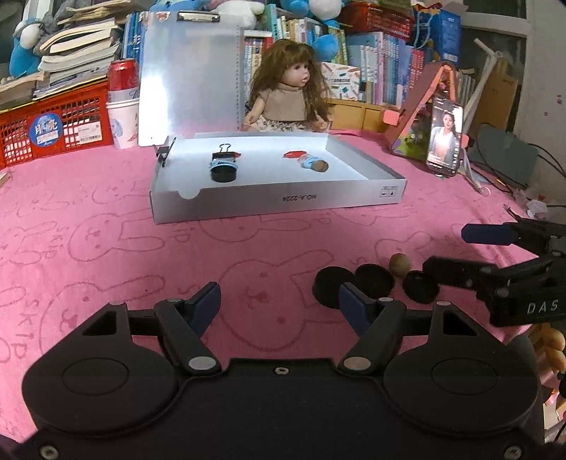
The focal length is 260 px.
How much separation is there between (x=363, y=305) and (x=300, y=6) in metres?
0.707

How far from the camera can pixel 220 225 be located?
0.815 feet

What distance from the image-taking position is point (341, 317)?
0.170m

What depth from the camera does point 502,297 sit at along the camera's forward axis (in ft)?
0.367

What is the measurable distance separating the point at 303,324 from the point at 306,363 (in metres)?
0.108

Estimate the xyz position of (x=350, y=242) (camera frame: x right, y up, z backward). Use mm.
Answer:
(65, -19, -245)

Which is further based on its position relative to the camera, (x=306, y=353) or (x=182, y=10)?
(x=182, y=10)

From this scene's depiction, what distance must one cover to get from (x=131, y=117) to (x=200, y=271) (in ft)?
1.354

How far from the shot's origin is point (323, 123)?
51.2 cm

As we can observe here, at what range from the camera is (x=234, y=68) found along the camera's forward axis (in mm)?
500

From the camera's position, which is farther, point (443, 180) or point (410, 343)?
point (443, 180)

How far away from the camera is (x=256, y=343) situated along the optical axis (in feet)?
0.487

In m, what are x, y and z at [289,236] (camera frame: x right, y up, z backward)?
(0.008, -0.013, -0.244)

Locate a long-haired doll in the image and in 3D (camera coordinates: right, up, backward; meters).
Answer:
[286,88], at (0.011, 0.283, -0.510)

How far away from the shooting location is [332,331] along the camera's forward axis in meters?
0.161

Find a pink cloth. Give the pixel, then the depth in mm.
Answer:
(105, 219), 235 mm

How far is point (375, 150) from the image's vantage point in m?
0.570

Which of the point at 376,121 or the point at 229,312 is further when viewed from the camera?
the point at 376,121

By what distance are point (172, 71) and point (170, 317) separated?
21.10 inches
